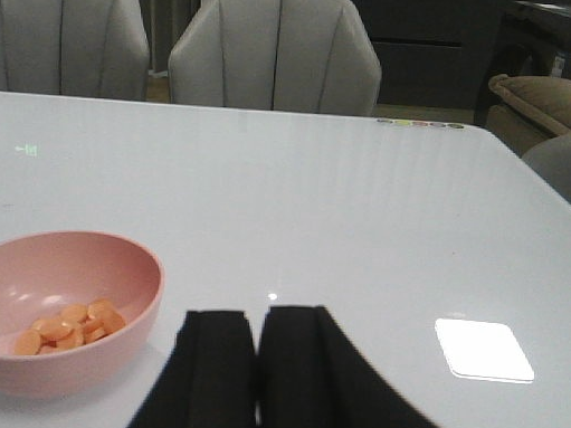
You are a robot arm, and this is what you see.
(1) Still short of the bowl seen at (47, 314) after the jaws advance 100 millimetres straight ahead?
(a) Yes (b) No
Solution: a
(2) What's the spacing between the jaw tips and the ham seen at (69, 327)?
(a) 595 millimetres (b) 277 millimetres (c) 129 millimetres (d) 60 millimetres
Solution: b
(3) Left/right offset of the bowl seen at (47, 314) with respect to the end effector?
(a) 140 millimetres right (b) 140 millimetres left
Solution: b
